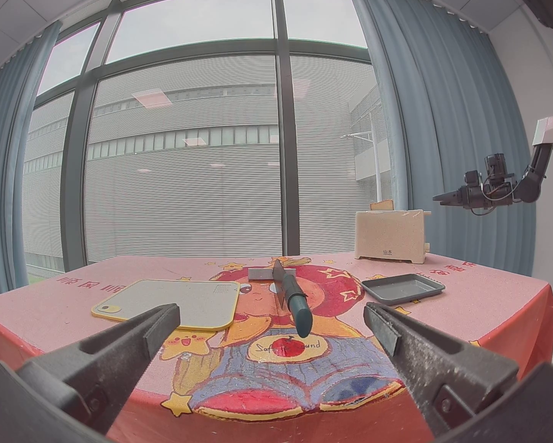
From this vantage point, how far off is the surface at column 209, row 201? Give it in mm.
1089 mm.
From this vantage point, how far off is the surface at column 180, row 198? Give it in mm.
1075 mm.
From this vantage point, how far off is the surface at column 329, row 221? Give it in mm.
1101 mm.
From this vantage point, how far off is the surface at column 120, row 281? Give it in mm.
399 mm.
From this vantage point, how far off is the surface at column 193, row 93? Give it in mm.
1043 mm.
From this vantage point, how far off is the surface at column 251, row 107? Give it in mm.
1078 mm.
